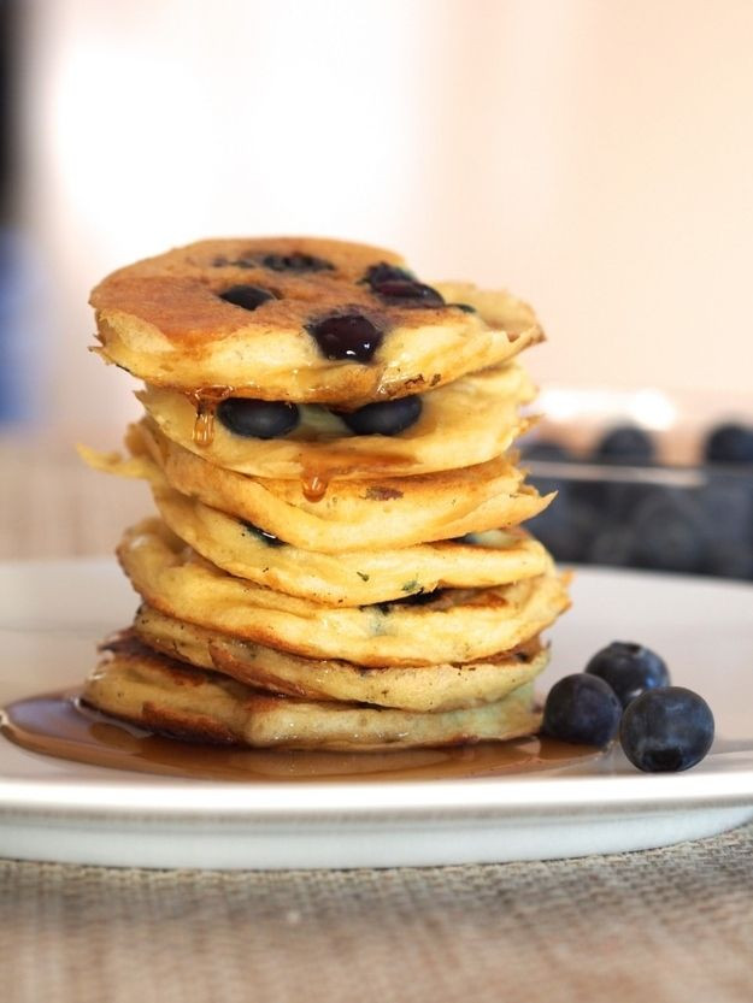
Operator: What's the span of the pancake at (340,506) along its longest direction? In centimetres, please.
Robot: 7.5 centimetres
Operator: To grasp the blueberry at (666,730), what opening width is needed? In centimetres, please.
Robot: 1.5 centimetres
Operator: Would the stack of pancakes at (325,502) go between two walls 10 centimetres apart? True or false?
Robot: true
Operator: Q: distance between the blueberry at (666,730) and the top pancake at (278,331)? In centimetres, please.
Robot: 8.8 centimetres
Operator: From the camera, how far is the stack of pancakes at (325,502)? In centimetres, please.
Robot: 36.1 centimetres
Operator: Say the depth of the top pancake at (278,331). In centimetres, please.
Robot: 35.6 centimetres
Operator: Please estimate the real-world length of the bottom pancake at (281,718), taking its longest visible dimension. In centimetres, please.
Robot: 7.5 centimetres
